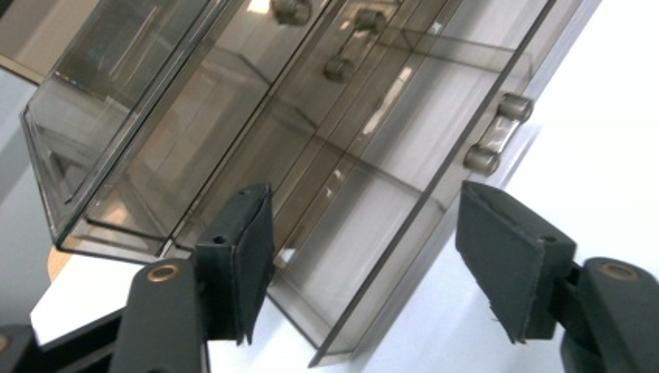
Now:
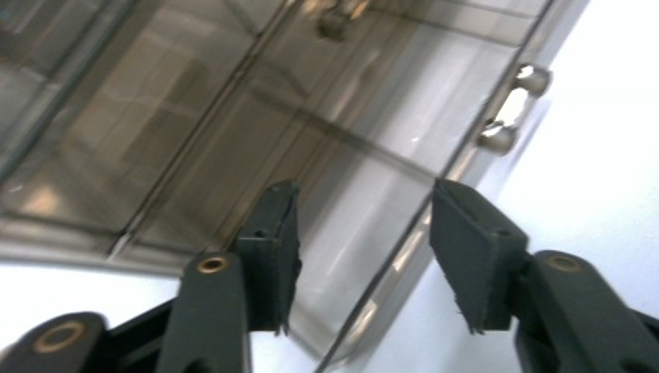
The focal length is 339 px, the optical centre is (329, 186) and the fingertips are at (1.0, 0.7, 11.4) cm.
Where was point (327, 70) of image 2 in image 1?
[335, 104]
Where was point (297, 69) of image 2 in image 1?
[306, 105]
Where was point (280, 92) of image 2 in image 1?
[296, 122]
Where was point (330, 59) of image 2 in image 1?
[337, 96]
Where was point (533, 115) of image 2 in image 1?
[520, 141]
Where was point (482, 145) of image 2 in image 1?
[469, 167]
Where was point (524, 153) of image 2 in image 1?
[514, 174]
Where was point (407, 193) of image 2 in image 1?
[408, 211]
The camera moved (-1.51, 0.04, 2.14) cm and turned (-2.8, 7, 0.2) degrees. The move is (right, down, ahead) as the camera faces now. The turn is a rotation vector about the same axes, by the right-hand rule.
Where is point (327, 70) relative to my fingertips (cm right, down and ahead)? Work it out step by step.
Same point in image 1: (335, 104)
Lens distortion: small
Corrected for the turn = (335, 104) rotated by (2.8, -7, -0.2) degrees = (293, 86)
Disparity in x = 293 - 327 = -34 px
Pixels from centre = 293 - 329 = -36 px
Depth = (focal length * move right - pixels from centre * move ahead) / disparity = (339 * (-1.51) - (-36) * 2.14) / (-34) = (-511.89 - (-77.04)) / (-34) = -434.85 / (-34) = 12.8 cm
Right of the camera = (x - centre x) * depth / focal length = (327 - 329) * 12.8 / 339 = -0.1 cm
Down from the camera = (y - centre y) * depth / focal length = (70 - 186) * 12.8 / 339 = -4.4 cm
Offset = (right, down, depth) - fingertips = (-0.1, -4.4, 12.8) - (1.0, 0.7, 11.4) = (-1.1, -5.1, 1.4) cm
If I closed now, would that point be between the fingertips? no
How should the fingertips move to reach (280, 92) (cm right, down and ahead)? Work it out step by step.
Same point in image 1: (296, 122)
Lens distortion: small
Corrected for the turn = (296, 122) rotated by (2.8, -7, -0.2) degrees = (253, 103)
Disparity in x = 253 - 280 = -27 px
Pixels from centre = 253 - 329 = -76 px
Depth = (focal length * move right - pixels from centre * move ahead) / disparity = (339 * (-1.51) - (-76) * 2.14) / (-27) = (-511.89 - (-162.64)) / (-27) = -349.25 / (-27) = 12.9 cm
Right of the camera = (x - centre x) * depth / focal length = (280 - 329) * 12.9 / 339 = -1.9 cm
Down from the camera = (y - centre y) * depth / focal length = (92 - 186) * 12.9 / 339 = -3.6 cm
Offset = (right, down, depth) - fingertips = (-1.9, -3.6, 12.9) - (1.0, 0.7, 11.4) = (-2.9, -4.3, 1.5) cm
If I closed now, would that point be between the fingertips? no
